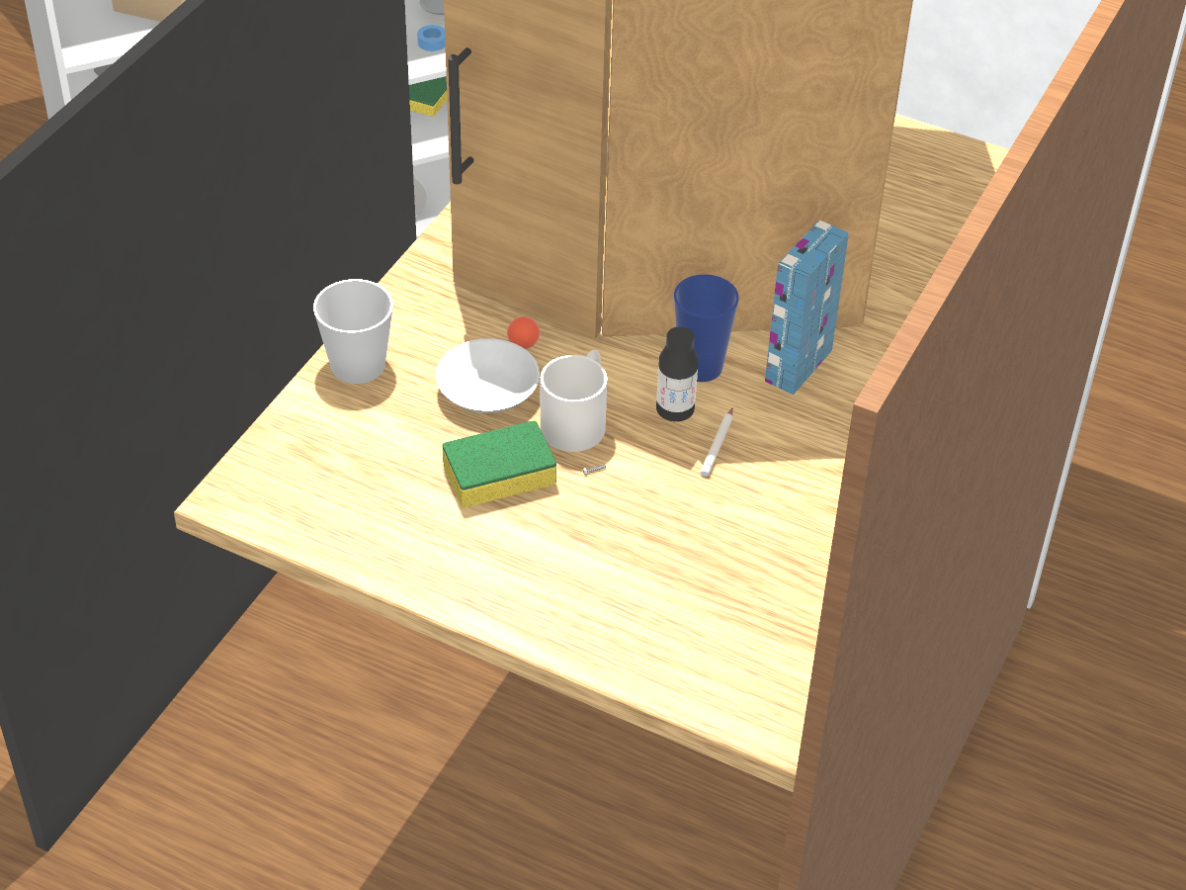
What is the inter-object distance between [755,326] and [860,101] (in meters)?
0.330

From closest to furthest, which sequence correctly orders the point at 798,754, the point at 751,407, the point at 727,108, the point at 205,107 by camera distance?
the point at 798,754, the point at 727,108, the point at 751,407, the point at 205,107

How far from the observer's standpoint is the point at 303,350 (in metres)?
3.150

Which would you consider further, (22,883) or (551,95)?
(22,883)

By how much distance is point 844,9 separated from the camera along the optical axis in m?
2.151

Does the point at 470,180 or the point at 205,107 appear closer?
the point at 470,180

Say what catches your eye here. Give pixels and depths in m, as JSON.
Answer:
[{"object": "box", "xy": [805, 306], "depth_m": 2.298}, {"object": "bottle", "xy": [677, 376], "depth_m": 2.307}]

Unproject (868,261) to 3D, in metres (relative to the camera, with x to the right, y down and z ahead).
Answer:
(0.311, -0.207, 2.400)

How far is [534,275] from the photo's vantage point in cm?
242.7

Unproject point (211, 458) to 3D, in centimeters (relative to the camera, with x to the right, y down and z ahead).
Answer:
(-53.9, 1.9, 300.6)

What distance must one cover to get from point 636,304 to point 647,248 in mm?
83

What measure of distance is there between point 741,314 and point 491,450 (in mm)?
362

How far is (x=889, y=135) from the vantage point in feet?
7.457

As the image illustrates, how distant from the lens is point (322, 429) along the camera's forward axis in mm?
2337

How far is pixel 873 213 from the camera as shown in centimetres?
234.9

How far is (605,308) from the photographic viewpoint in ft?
7.935

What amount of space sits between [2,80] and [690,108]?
7.814ft

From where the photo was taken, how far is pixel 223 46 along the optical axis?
2653 millimetres
